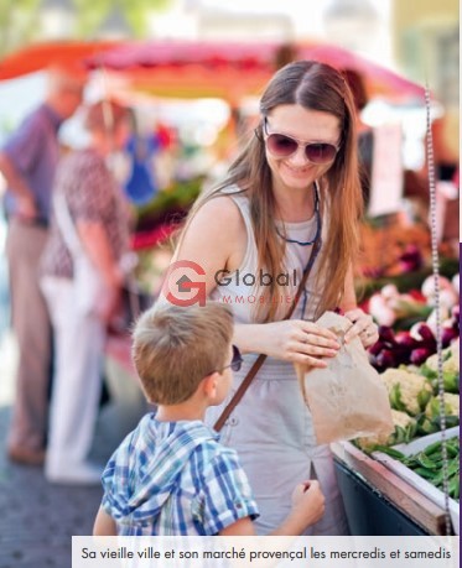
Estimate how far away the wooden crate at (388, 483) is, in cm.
237.7
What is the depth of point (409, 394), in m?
2.68
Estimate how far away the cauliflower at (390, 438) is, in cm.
255.3
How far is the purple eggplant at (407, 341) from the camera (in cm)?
289.8
